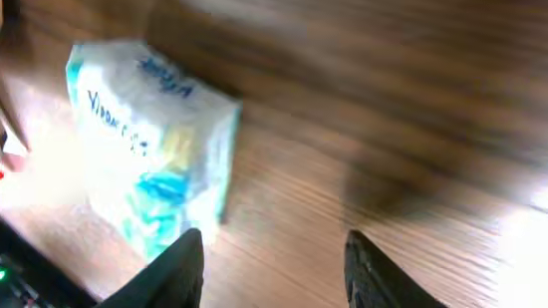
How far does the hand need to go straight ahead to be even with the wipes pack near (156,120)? The wipes pack near (156,120) is 0.3 inches ahead.
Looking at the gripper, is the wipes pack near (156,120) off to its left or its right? For the wipes pack near (156,120), it's left.
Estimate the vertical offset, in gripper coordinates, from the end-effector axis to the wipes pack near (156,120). Shift 1.5 inches up.
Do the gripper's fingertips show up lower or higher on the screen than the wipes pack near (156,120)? The gripper's fingertips are lower in the 2D image.
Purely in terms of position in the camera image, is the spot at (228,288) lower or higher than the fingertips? In the camera image, the spot at (228,288) appears lower than the fingertips.
